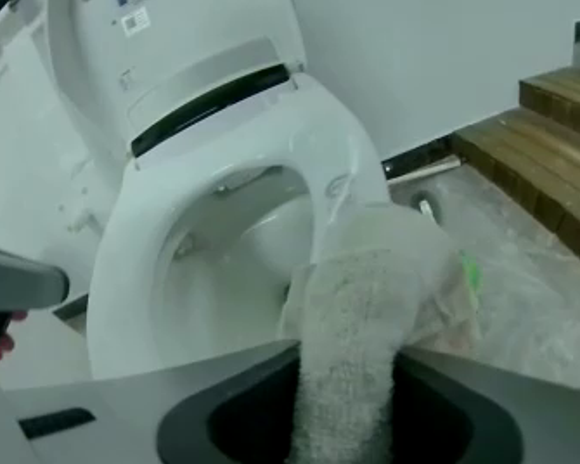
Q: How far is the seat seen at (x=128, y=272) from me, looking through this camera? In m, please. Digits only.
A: 0.302
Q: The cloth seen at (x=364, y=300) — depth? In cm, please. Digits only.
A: 8.3
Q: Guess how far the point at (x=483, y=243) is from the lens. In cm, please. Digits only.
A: 55.5
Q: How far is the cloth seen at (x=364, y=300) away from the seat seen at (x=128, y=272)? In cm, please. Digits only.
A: 31.2
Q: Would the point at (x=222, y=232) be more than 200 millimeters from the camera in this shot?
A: Yes.
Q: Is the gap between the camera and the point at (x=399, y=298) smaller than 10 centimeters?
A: Yes.
